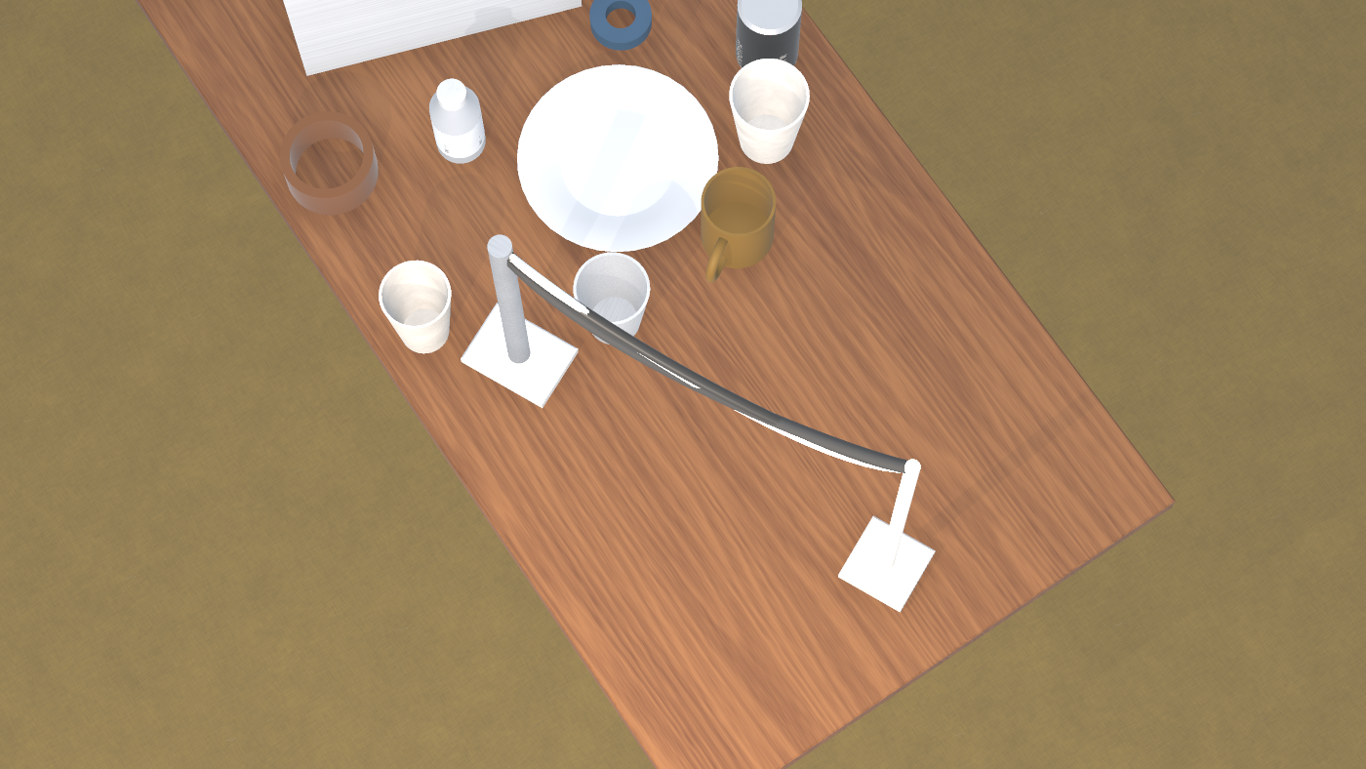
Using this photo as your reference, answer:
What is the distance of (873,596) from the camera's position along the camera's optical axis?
284.0 centimetres

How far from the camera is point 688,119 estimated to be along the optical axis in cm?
298.6

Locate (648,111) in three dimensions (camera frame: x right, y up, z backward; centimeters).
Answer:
(-3.6, 28.6, -299.7)

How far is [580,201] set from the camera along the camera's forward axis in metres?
2.968

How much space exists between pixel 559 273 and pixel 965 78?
1192 mm

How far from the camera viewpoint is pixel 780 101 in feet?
9.732

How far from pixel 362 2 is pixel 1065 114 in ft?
4.485

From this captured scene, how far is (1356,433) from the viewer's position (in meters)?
3.818

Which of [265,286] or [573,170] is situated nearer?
[573,170]

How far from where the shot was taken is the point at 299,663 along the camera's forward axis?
146.76 inches

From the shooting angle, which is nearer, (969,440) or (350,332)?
(969,440)

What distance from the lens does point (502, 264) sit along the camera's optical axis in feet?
8.613

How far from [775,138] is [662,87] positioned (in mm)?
166

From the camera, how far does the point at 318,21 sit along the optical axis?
290.6 cm

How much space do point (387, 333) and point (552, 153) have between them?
0.256 meters

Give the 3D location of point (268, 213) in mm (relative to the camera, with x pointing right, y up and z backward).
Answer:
(-567, 235, -3918)
